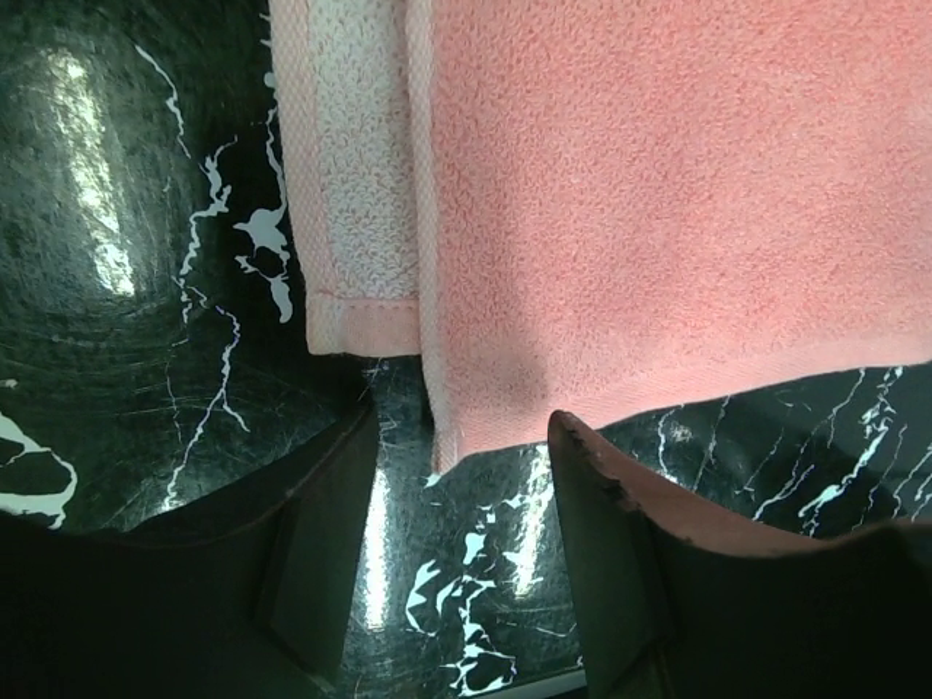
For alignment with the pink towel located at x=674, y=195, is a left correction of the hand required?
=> No
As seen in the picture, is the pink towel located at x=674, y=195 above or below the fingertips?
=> Above
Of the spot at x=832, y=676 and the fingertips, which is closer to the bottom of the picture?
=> The spot at x=832, y=676
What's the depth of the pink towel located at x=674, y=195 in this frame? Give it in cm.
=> 14.1
